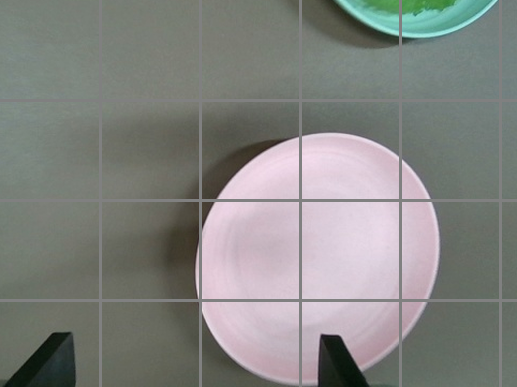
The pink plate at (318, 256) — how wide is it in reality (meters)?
Approximately 0.199 meters.
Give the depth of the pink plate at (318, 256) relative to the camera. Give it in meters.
Approximately 0.340 meters.
